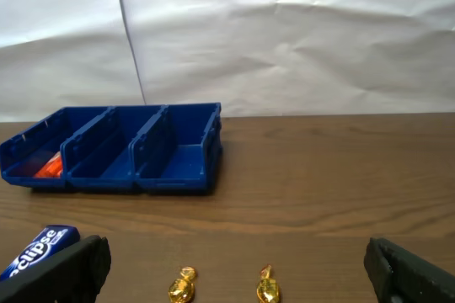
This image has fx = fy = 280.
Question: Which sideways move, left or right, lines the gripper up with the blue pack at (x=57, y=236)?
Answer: left

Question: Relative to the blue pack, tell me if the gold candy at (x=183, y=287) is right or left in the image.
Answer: right

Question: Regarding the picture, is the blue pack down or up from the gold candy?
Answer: up

